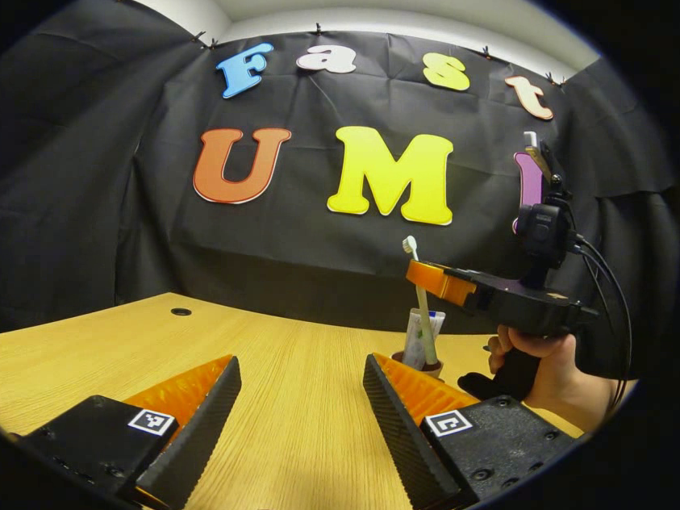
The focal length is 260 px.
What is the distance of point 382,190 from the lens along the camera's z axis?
26.64 inches

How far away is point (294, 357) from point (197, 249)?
46.5 cm

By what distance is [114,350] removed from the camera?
0.815ft

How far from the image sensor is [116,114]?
1.334 ft

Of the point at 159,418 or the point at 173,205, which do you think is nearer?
the point at 159,418

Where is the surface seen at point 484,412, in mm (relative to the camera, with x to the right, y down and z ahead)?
(57, 66, 68)

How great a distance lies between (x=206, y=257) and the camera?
26.05 inches

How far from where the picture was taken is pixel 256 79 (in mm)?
656

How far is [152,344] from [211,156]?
0.616m

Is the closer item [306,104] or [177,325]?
[177,325]

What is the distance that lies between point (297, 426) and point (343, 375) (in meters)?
0.163

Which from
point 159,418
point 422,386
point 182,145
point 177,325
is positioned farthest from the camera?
point 182,145

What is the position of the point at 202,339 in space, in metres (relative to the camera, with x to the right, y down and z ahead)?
(-0.247, 0.178, 0.402)

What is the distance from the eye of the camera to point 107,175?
1.468 feet

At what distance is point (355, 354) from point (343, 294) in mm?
227

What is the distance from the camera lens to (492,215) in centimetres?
66.7

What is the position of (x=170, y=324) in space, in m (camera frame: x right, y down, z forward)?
(-0.337, 0.162, 0.421)

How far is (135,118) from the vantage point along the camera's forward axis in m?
0.482

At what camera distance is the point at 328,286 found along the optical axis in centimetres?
68.4

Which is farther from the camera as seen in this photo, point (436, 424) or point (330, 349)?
point (330, 349)

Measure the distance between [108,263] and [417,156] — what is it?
94.3cm

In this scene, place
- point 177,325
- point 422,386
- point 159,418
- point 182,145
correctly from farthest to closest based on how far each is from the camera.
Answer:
point 182,145 → point 177,325 → point 422,386 → point 159,418

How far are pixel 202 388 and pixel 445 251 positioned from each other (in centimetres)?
69.8
